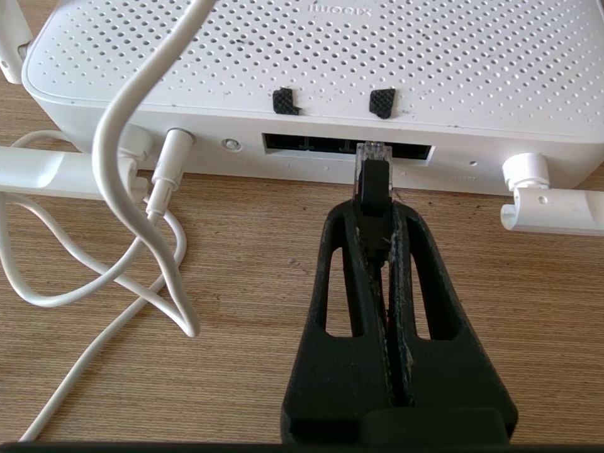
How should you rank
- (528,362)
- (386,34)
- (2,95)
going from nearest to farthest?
(528,362) < (386,34) < (2,95)

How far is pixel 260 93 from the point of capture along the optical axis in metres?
0.147

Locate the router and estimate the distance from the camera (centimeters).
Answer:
(338,57), 15.2 centimeters

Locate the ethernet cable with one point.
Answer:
(372, 186)

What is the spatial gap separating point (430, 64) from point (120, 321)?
5.83 inches

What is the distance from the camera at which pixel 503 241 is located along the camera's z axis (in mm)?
153

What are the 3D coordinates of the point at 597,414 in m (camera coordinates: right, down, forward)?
(0.093, 0.060, 0.116)

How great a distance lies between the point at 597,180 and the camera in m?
0.162

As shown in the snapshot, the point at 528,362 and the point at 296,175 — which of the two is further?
the point at 296,175

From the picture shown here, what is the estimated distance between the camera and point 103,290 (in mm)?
154

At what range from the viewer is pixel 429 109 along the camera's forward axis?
0.459 feet

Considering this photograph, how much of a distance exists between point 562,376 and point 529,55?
0.388 feet

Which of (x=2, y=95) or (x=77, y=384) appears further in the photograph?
(x=2, y=95)

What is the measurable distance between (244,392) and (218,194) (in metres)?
0.080

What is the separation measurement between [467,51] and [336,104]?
2.25 inches

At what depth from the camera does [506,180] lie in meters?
0.147

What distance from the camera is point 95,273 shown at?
15.8 cm

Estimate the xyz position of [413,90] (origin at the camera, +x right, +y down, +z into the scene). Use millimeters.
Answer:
(41, -50, 143)

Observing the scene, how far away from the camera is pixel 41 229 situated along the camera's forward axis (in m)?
0.168
